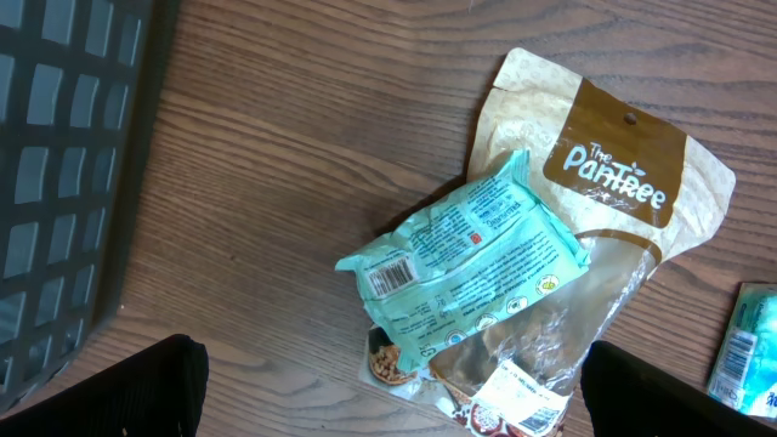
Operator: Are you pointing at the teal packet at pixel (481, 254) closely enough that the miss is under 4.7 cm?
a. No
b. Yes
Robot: a. No
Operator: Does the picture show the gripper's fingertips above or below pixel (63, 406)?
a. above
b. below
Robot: a. above
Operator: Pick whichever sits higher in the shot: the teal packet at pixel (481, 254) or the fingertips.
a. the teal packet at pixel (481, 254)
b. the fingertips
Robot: a. the teal packet at pixel (481, 254)
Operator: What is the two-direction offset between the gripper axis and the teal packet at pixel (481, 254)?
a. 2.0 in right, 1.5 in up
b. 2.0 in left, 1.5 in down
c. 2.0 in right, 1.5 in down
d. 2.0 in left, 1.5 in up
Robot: c. 2.0 in right, 1.5 in down
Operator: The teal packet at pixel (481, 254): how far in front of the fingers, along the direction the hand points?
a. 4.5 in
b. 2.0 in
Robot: a. 4.5 in
